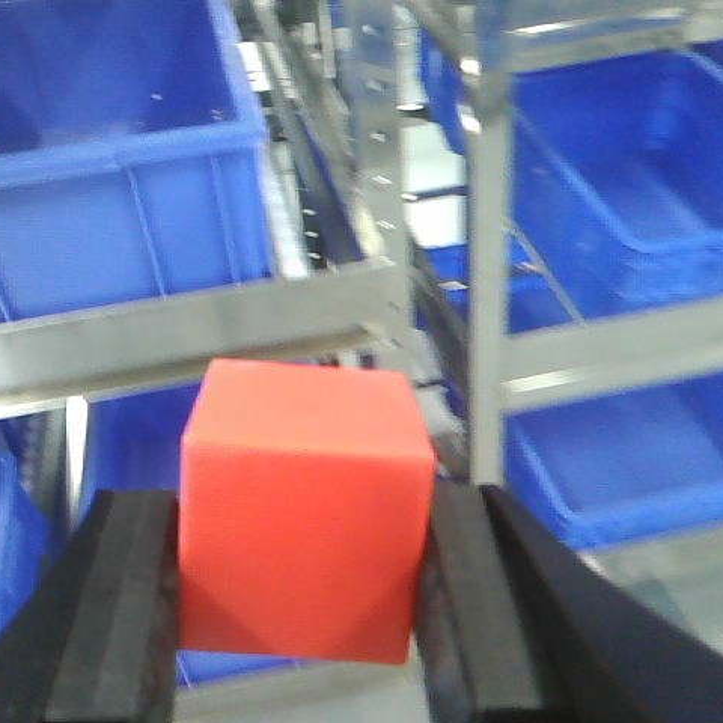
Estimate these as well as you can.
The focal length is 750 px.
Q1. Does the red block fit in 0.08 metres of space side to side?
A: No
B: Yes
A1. B: Yes

